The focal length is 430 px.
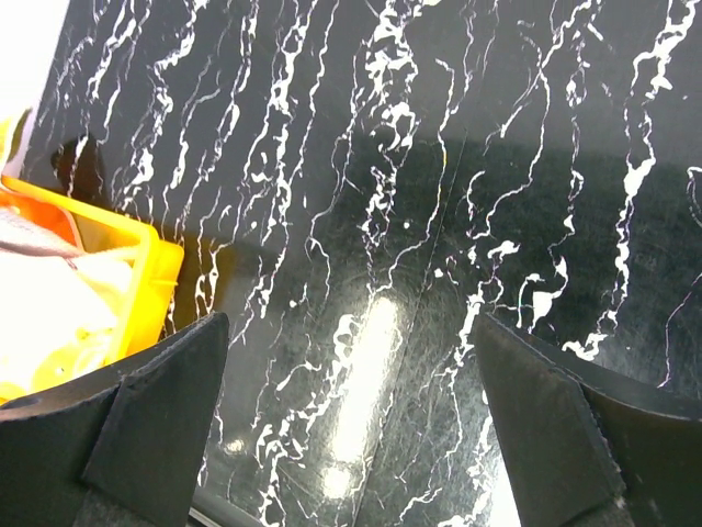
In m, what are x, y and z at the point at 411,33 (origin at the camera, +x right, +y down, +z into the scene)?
(0.050, -0.209, 0.381)

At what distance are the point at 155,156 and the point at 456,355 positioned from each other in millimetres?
396

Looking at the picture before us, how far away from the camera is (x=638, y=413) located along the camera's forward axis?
6.5 cm

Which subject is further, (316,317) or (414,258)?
(316,317)

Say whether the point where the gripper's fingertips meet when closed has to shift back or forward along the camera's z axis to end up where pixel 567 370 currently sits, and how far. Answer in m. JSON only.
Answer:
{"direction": "back", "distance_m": 0.057}

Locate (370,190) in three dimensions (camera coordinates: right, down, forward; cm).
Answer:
(1.3, -6.8, 37.9)

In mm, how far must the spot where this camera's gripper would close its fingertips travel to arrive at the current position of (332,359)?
233

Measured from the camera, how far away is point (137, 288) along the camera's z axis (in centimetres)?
39.1

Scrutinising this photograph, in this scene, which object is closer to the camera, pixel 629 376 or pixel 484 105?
pixel 629 376

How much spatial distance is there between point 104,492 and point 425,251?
0.983 ft

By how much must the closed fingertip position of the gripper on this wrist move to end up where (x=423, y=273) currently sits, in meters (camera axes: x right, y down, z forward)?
(0.058, -0.015, 0.202)

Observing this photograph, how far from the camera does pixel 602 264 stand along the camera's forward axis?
0.302 metres

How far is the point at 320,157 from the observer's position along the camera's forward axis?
15.82 inches

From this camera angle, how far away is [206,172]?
0.455 metres

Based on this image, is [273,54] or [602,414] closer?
[602,414]

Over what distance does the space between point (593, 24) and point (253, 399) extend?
1.377 feet

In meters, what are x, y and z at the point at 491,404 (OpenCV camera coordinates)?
(0.043, 0.043, 0.134)

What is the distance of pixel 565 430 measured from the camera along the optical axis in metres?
0.086

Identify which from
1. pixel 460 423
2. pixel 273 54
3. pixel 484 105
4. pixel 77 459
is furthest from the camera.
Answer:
pixel 273 54

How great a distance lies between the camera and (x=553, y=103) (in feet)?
1.074

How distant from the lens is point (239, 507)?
0.393 m

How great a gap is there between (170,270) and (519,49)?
37.8 cm

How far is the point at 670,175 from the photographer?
0.958 feet

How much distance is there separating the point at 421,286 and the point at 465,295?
0.118ft

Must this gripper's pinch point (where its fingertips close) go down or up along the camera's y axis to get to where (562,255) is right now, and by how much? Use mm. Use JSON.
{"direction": "up", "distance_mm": 29}

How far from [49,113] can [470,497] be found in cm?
67.9

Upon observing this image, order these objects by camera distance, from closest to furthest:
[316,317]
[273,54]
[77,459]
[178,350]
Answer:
[77,459], [178,350], [316,317], [273,54]
